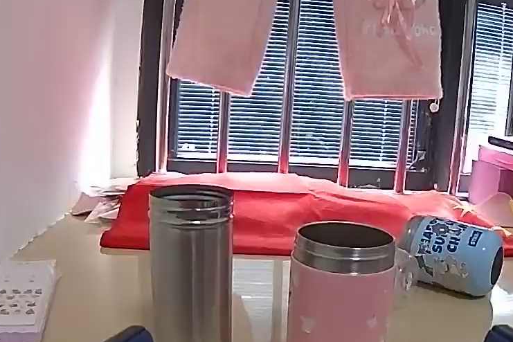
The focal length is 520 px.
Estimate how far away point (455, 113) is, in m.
1.170
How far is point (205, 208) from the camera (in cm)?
34.8
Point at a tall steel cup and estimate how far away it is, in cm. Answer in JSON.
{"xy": [192, 286], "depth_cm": 35.4}
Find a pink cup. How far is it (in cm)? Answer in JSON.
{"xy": [338, 302], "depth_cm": 36.8}
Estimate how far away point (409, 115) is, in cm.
112.0
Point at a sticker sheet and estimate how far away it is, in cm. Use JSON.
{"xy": [7, 305], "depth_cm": 44.9}
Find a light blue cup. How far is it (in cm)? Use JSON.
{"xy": [452, 255], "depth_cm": 57.5}
